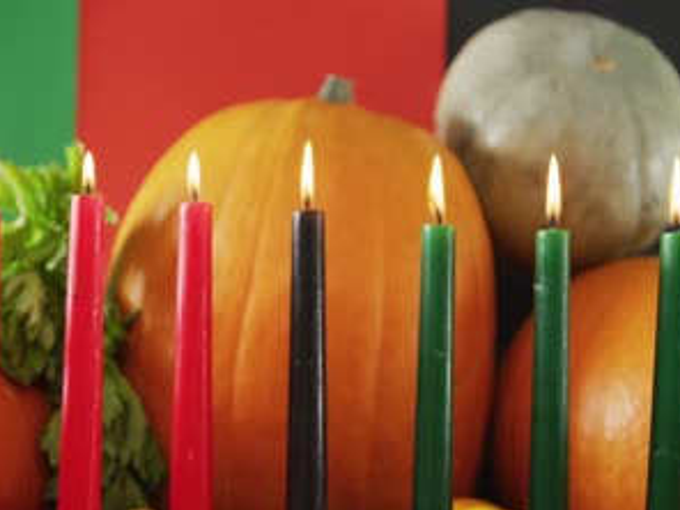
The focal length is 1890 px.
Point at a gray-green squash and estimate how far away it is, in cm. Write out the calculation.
Position in the image: (570, 122)
Opposite edges: (472, 37), (665, 221)
Apparent size = √((665 - 472)² + (221 - 37)²) = 267 px
Real size ≈ 19.1 cm
Distance from the camera = focal length × real size / apparent size = 1890 × 19.1 / 267 = 135.2 cm
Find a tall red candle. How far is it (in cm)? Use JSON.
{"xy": [83, 393], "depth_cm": 102.3}
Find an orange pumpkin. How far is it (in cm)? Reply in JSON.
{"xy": [260, 308], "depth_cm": 125.6}
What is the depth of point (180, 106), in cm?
164.0
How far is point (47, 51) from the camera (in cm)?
170.2
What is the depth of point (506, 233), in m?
1.379
